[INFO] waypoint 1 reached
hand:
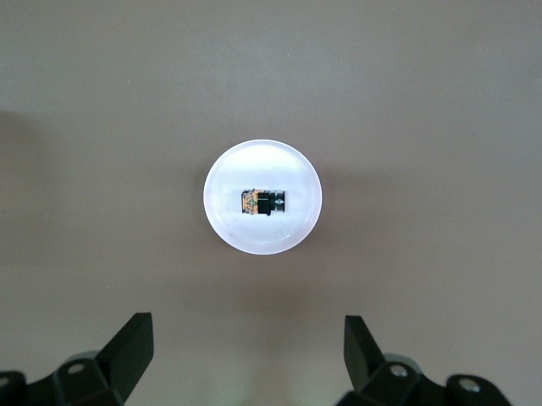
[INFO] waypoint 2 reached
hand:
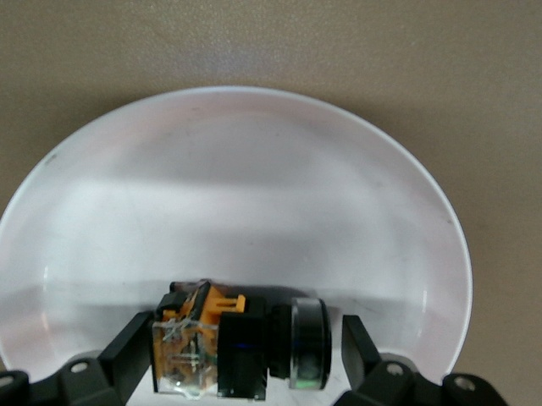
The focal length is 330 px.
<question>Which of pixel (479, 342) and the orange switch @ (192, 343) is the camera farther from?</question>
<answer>Pixel (479, 342)</answer>
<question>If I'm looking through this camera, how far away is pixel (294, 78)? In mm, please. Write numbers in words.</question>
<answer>One hundred seventeen millimetres</answer>
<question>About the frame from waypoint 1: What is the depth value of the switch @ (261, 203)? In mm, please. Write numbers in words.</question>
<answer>Five hundred one millimetres</answer>
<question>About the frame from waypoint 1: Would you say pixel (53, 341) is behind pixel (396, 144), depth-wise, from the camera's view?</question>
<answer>Yep</answer>
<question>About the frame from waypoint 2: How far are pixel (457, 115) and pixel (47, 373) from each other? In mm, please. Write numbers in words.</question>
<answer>One hundred ninety-five millimetres</answer>
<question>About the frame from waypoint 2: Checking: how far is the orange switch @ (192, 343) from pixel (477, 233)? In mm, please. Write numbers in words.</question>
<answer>One hundred twenty-four millimetres</answer>
